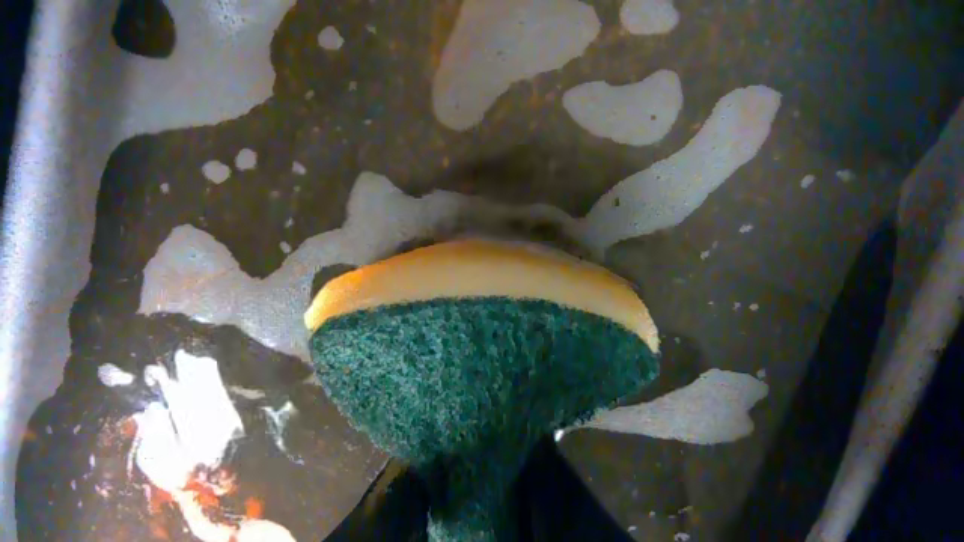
Is the orange residue at (195, 487) on the left or right of the gripper as seen in the photo?
A: right B: left
Answer: B
Figure out the distance from the fingertips to the green-yellow sponge at (482, 354).
A: 1.6 cm B: 0.9 cm C: 3.0 cm
Answer: C
How far away from the viewer does the orange residue at (195, 487) sit?
A: 18.1 cm B: 10.8 cm C: 6.4 cm
Answer: B
